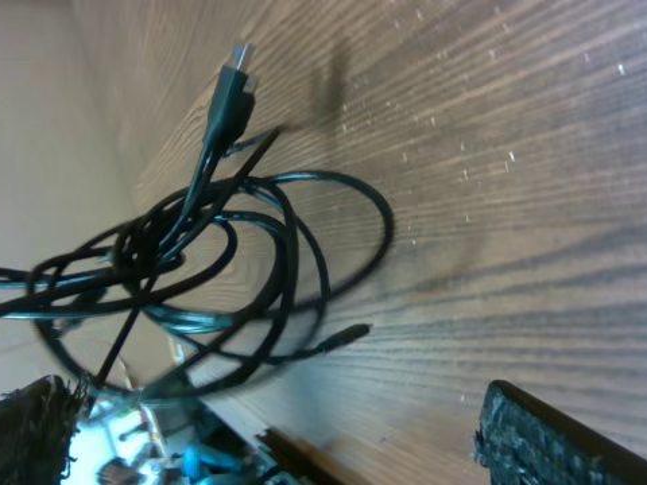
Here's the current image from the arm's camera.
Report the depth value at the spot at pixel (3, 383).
It's roughly 689 mm from the lens.
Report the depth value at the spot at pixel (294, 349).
It's roughly 381 mm from the lens.
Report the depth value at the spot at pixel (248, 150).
It's roughly 344 mm from the lens.
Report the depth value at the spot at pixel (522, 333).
It's roughly 188 mm from the lens.
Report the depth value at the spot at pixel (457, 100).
It's roughly 181 mm from the lens.
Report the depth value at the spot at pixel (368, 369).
It's roughly 292 mm from the lens.
